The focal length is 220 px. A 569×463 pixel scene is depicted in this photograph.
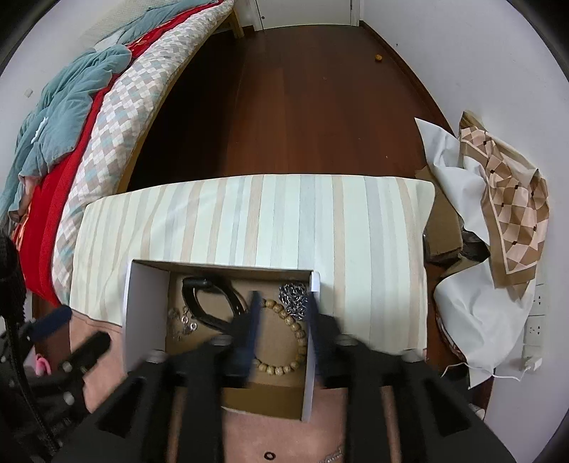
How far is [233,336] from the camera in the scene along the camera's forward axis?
84 mm

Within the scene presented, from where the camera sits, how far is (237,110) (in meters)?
0.909

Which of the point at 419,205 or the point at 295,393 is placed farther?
the point at 419,205

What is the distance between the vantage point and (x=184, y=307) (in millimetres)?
230

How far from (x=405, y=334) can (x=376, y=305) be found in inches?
1.93

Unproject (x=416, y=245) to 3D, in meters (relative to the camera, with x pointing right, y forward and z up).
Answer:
(0.153, 0.217, -0.004)

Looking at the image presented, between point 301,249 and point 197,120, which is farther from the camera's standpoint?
point 197,120

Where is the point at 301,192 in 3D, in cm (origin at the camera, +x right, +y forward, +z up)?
(2.2, 25.0, 5.8)

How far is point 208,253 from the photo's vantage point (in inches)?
9.67

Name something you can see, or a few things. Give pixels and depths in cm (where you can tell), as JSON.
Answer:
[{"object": "silver chain", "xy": [293, 298]}, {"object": "open cardboard box", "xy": [145, 313], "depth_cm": 19.2}, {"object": "wooden bead bracelet", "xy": [301, 334]}, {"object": "black band", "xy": [196, 282]}]

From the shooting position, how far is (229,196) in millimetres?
262

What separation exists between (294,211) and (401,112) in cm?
98.5

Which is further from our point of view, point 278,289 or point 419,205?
point 419,205

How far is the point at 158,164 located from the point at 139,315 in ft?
3.093

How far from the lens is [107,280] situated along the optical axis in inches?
9.80

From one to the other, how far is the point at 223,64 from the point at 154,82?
99.1 centimetres

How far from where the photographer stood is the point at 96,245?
280 mm

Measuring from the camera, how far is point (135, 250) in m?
0.253
